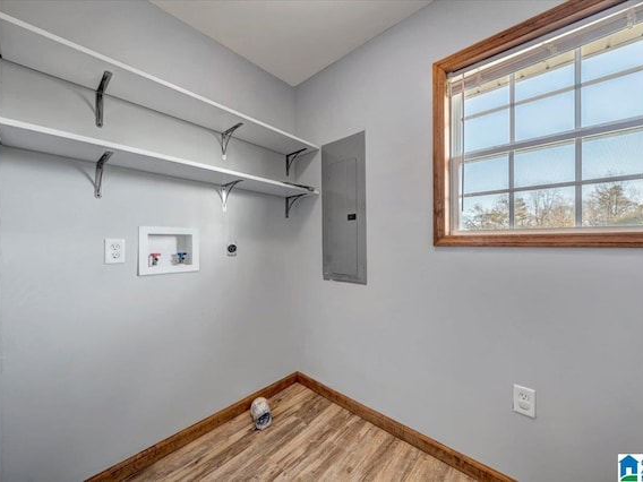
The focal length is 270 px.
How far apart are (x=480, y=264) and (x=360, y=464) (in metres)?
1.26

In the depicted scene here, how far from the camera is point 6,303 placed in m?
1.15

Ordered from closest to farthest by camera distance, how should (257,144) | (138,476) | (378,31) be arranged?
(138,476) → (378,31) → (257,144)

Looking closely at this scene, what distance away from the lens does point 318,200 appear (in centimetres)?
217

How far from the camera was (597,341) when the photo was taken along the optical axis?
41.7 inches

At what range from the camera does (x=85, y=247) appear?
1333 mm

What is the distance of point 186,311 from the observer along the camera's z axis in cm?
169

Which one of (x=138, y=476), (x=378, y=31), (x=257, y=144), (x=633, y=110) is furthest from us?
(x=257, y=144)

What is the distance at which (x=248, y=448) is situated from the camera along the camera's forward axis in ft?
5.30

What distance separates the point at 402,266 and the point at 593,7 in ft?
4.53

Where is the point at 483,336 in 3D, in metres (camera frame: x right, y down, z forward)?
(0.82, 0.48, 1.35)

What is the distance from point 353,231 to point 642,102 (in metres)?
1.43

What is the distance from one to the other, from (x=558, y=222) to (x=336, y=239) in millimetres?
1273

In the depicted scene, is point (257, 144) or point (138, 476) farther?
point (257, 144)

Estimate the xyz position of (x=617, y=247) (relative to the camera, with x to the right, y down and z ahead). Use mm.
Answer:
(1137, 23, 1009)

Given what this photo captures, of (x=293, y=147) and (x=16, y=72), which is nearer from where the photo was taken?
(x=16, y=72)

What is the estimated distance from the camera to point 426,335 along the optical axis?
1557mm

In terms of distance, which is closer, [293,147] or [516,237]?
[516,237]

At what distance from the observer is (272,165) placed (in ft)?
7.25

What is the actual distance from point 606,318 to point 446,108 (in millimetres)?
1216

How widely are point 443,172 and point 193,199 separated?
1.50 m

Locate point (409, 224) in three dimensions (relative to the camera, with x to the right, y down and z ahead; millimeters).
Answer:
(534, -100, 1626)

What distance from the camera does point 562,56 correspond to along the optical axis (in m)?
1.19
